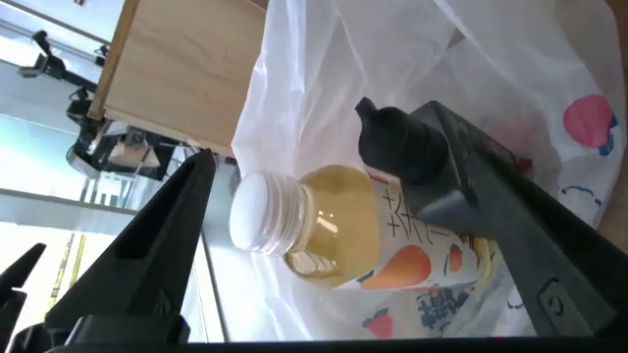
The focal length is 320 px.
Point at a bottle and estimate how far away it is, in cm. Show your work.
Pixel: (330, 220)
Edges: (358, 287), (361, 171)
Size in pixels = √((361 − 358)² + (287 − 171)²) = 116 px
Physical size ≈ 6.1 cm
Distance = focal length × physical size ÷ size in pixels = 320 × 6.1 ÷ 116 = 16.8 cm
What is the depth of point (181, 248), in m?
0.09
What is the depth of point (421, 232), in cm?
17.5
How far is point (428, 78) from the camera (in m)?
0.26
